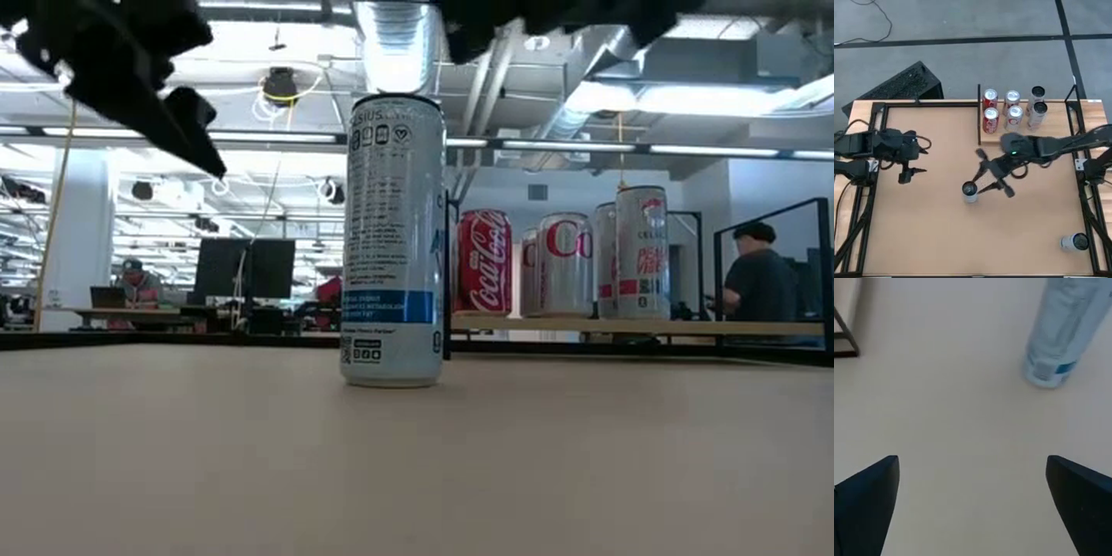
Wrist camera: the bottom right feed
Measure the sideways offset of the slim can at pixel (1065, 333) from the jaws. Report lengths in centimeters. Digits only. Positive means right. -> +8.4
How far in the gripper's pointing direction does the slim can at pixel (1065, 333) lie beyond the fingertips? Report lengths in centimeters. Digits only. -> 12.3
